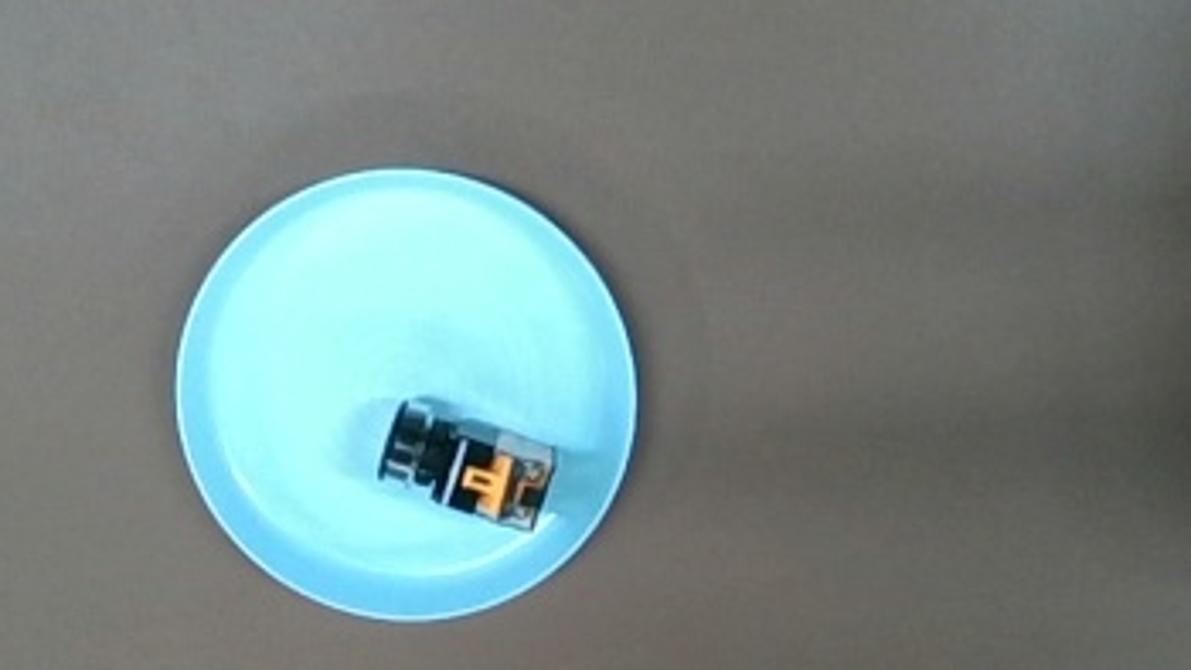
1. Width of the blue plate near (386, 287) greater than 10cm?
Yes.
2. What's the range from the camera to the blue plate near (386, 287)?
It's roughly 53.4cm from the lens.
